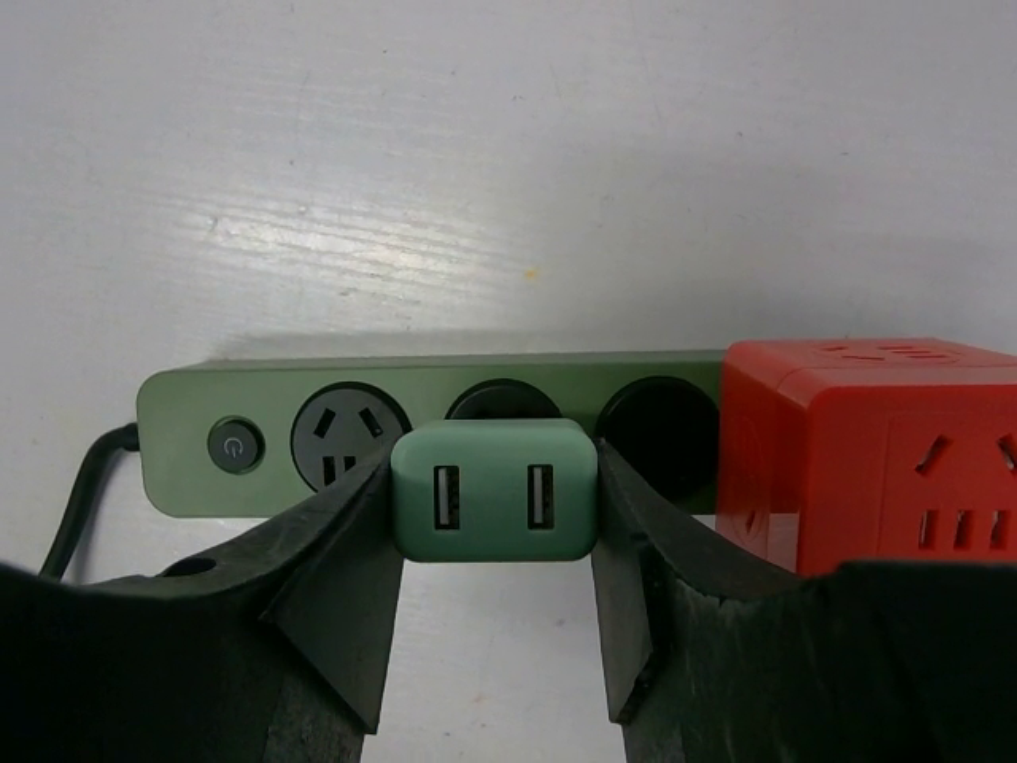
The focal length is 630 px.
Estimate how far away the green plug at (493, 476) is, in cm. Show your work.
Real size ≈ 2.8 cm
Endpoints: (493, 420), (493, 561)
Size in the image = 561 - 420 = 141 px
Distance = focal length × real size / size in the image = 630 × 2.8 / 141 = 12.5 cm
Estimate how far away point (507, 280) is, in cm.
20.2
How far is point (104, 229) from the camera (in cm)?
20.6
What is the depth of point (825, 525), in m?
0.123
